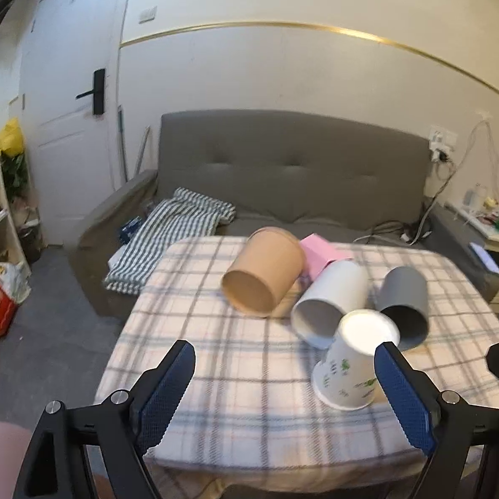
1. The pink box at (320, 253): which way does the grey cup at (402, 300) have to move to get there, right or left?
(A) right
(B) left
B
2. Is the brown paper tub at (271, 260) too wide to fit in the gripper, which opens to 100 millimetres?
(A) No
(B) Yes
A
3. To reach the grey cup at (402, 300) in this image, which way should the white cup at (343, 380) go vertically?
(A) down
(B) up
B
